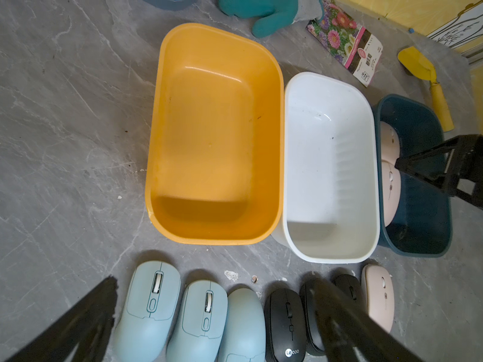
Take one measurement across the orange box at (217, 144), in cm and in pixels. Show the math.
Actual size ≈ 24.7 cm
Edges: (209, 244), (228, 32)
Size in pixels = √((228 − 209)² + (244 − 32)²) = 213 px
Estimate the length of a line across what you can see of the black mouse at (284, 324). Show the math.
Actual size ≈ 5.6 cm
Edges: (265, 325), (305, 324)
Size in pixels = √((305 − 265)² + (325 − 324)²) = 40 px
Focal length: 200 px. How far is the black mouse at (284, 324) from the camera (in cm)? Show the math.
Depth = focal length × actual size ÷ size in pixels = 200 × 5.6 ÷ 40 = 28.0 cm
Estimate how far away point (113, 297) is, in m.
0.09
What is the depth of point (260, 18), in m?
0.35
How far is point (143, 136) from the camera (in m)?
0.27
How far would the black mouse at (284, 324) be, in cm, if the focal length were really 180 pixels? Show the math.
Depth = focal length × actual size ÷ size in pixels = 180 × 5.6 ÷ 40 = 25.2 cm
